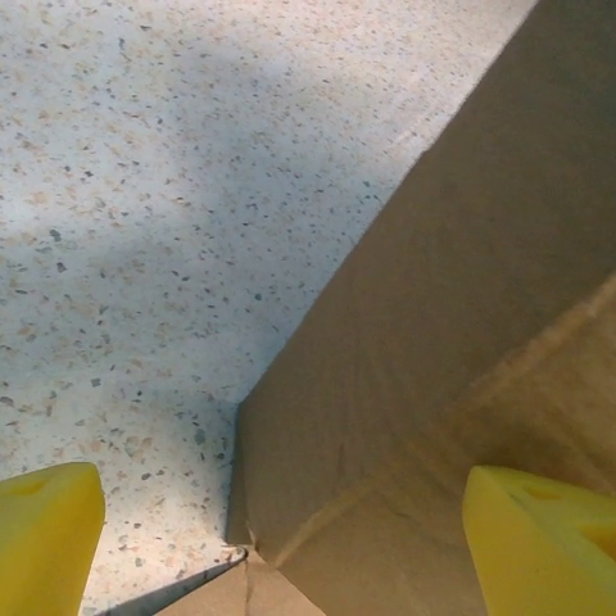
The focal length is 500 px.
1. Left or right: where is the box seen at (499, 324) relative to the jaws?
Should be right.
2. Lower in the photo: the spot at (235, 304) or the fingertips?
In the photo, the fingertips appear lower than the spot at (235, 304).
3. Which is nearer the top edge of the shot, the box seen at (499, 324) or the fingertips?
The box seen at (499, 324) is nearer the top of the shot than the fingertips.
